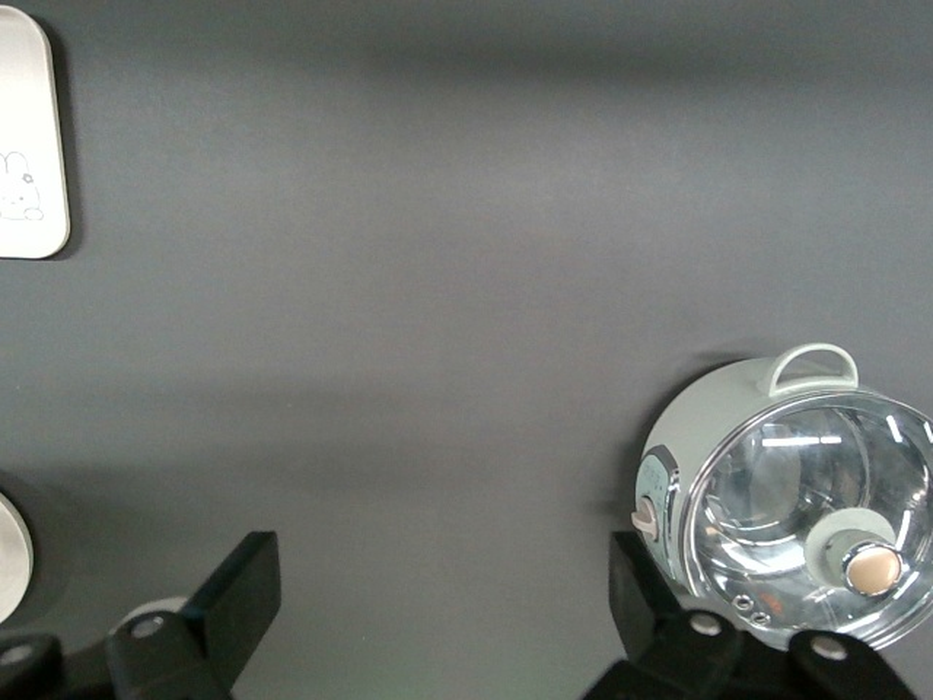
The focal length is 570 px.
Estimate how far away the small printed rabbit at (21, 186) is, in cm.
53.4
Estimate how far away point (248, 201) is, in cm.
54.2
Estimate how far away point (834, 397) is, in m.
0.461
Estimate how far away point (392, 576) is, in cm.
62.2
